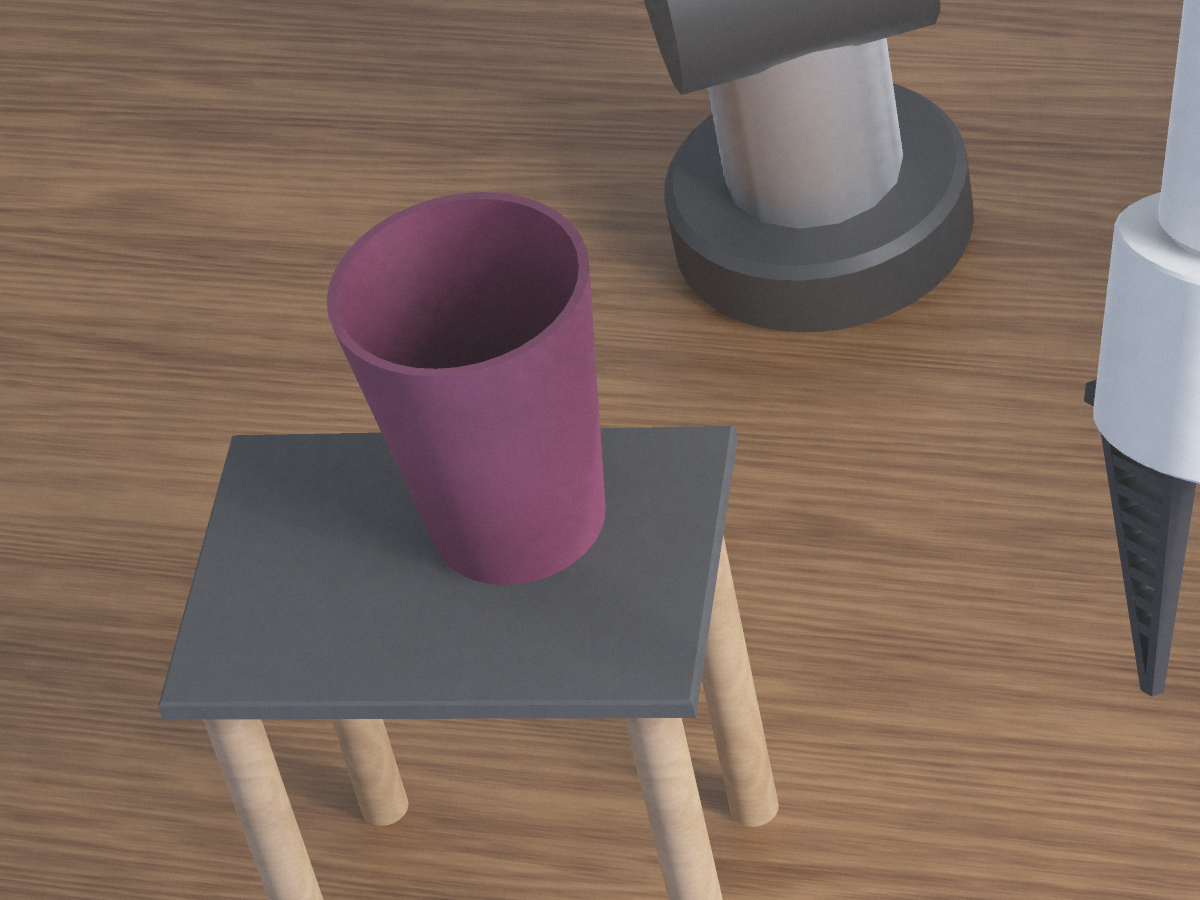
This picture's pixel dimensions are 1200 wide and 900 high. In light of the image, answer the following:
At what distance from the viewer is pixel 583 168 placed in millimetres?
1567

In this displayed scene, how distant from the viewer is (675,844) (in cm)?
117.9

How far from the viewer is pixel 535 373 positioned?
1101mm

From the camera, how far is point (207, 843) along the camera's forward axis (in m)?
1.348

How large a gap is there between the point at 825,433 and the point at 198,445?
24.3cm

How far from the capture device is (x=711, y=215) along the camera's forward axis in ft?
4.860

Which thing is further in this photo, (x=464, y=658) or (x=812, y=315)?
(x=812, y=315)

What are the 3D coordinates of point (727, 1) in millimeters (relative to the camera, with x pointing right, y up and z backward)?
(45, 159, -1373)

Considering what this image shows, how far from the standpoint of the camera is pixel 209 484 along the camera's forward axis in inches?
58.01

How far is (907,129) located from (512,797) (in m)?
0.326

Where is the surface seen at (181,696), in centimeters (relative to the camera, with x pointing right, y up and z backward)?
(-12.5, -7.4, -115.9)

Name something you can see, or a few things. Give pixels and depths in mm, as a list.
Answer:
- cup [495, 420]: 1107 mm

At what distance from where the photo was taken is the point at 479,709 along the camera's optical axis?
113.9 centimetres

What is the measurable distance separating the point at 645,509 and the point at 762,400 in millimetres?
282

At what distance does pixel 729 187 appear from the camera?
58.49 inches

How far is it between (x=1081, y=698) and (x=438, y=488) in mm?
297

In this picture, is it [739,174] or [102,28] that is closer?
[739,174]

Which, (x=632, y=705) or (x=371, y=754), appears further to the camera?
(x=371, y=754)
